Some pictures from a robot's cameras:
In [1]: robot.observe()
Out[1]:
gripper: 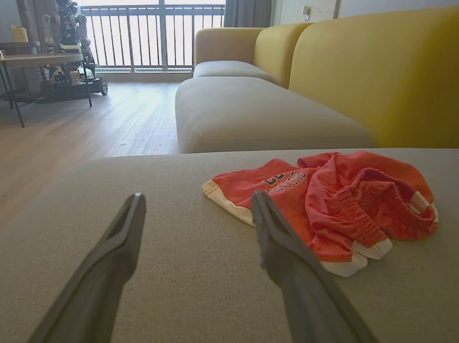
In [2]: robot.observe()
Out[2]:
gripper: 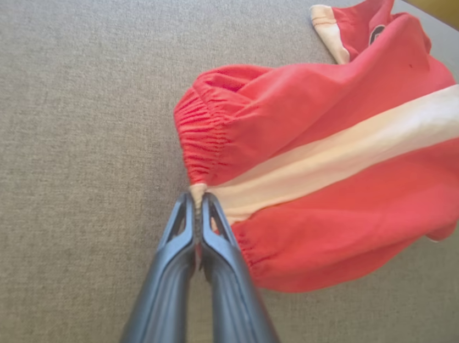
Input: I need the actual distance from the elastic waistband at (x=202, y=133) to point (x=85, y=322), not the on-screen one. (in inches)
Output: 3.8 inches
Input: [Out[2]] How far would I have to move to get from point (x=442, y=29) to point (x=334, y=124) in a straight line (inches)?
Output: 16.8 inches
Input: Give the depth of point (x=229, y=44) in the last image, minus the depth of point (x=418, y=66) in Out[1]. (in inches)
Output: -22.4 inches
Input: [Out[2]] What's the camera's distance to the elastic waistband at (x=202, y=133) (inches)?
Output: 4.2 inches
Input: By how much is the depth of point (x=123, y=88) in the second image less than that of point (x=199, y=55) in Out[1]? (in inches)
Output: 110.4 inches
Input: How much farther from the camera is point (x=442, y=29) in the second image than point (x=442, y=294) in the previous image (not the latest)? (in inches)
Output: 6.5 inches
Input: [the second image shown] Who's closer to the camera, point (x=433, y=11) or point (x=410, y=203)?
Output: point (x=410, y=203)
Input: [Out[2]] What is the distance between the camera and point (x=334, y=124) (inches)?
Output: 6.2 inches
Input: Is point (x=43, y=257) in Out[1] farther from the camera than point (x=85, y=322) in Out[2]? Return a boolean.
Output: true
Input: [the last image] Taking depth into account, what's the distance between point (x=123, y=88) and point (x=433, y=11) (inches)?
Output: 33.5 inches
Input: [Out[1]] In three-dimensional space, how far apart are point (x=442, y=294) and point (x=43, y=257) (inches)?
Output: 16.2 inches
